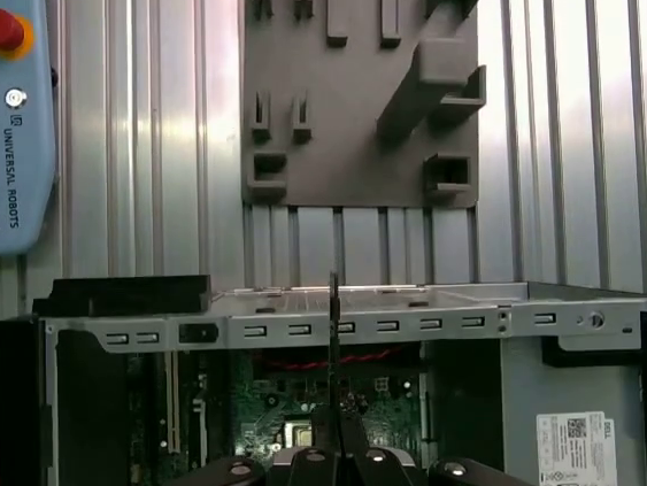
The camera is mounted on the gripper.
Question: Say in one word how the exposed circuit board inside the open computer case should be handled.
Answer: Carefully

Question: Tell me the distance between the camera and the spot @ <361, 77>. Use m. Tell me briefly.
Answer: The spot @ <361, 77> is at a depth of 0.401 m.

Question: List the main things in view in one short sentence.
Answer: There is an open Dell computer case with a circuit board inside, a grey moulded fixture, a ridged metal surface, part of a Universal Robots control device and a dark gripper.

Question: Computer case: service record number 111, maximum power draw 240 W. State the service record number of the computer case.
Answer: The service record number of the computer case is 111.

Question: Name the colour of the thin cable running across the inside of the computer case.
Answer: Red

